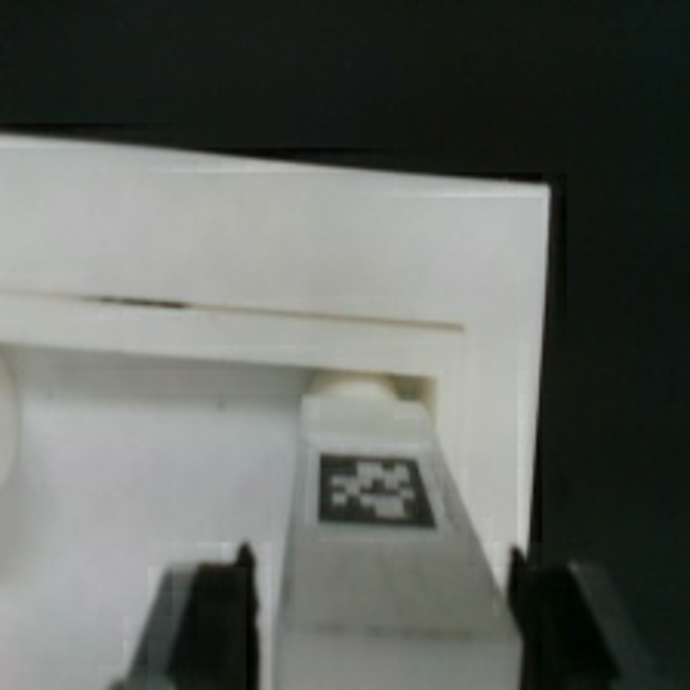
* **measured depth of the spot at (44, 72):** 13.5 centimetres
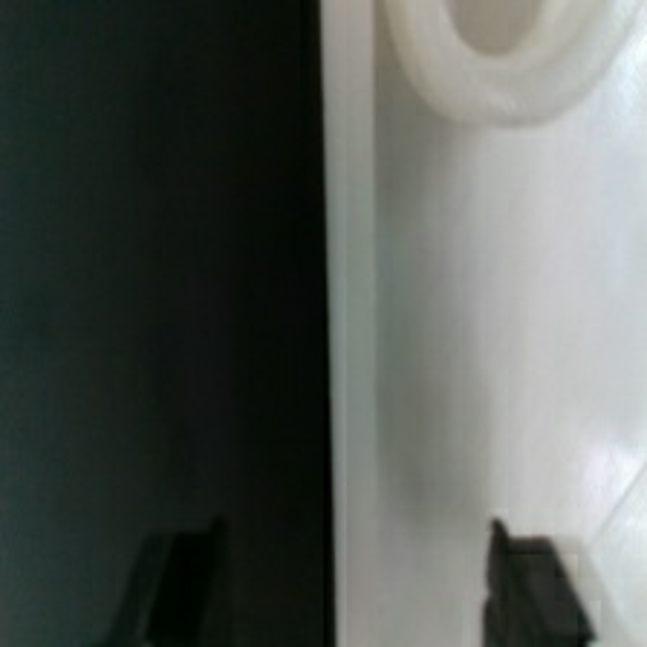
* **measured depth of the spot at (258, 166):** 9.1 centimetres
